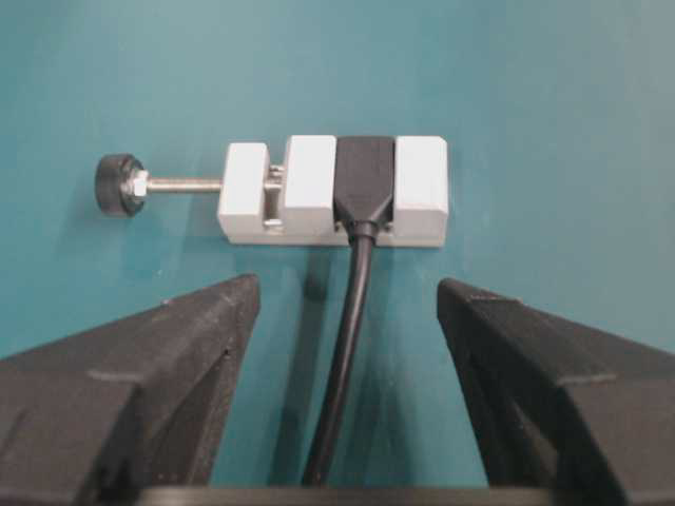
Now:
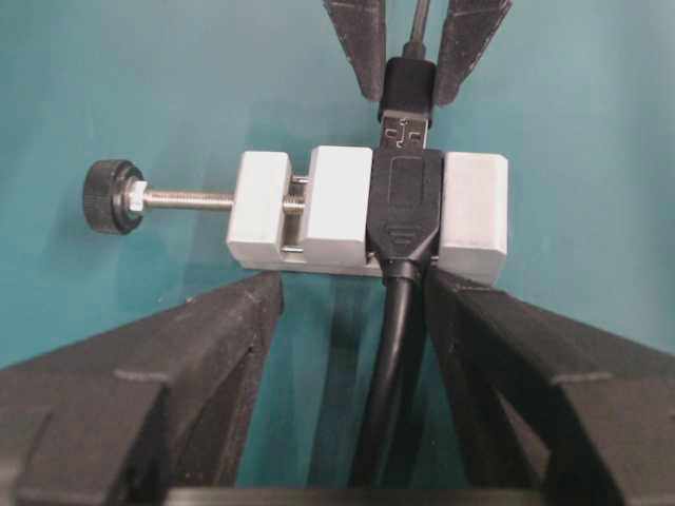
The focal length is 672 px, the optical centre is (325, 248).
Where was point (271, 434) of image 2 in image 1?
[259, 376]
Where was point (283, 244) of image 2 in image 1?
[264, 218]
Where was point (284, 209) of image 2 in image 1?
[264, 189]
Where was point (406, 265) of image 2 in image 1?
[367, 225]
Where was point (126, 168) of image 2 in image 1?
[130, 160]
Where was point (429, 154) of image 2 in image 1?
[383, 139]
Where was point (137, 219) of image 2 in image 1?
[141, 203]
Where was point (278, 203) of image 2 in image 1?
[260, 184]
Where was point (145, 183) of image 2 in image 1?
[146, 173]
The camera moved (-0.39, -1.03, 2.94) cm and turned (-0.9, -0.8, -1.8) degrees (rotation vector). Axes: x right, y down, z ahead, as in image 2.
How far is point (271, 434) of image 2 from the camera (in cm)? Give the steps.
In image 1: (259, 376)
Lens distortion: small
Corrected for the turn = (259, 376) rotated by (0.9, 0.8, 1.8) degrees = (265, 363)
Parallax in y = 363 − 434 = -71 px
Pixels from centre = 363 − 248 = 115 px
Depth = (focal length × move down − pixels from centre × move ahead) ÷ parallax = (672 × (-1.03) − 115 × 2.94) ÷ (-71) = (-692.16 − 338.1) ÷ (-71) = -1030.26 ÷ (-71) = 14.5 cm
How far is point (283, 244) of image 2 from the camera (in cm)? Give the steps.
In image 1: (264, 218)
Lens distortion: small
Corrected for the turn = (264, 218) rotated by (0.9, 0.8, 1.8) degrees = (275, 206)
Parallax in y = 206 − 244 = -38 px
Pixels from centre = 206 − 248 = -42 px
Depth = (focal length × move down − pixels from centre × move ahead) ÷ parallax = (672 × (-1.03) − (-42) × 2.94) ÷ (-38) = (-692.16 − (-123.48)) ÷ (-38) = -568.68 ÷ (-38) = 15.0 cm
